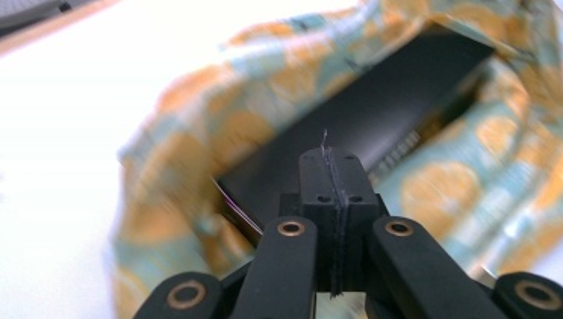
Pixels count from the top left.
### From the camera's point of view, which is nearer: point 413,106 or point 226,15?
point 413,106

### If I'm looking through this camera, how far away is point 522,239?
14.2 cm

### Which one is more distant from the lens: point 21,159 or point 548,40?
point 21,159

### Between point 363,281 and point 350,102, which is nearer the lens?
point 363,281

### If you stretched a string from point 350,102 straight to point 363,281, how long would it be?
12.2 cm

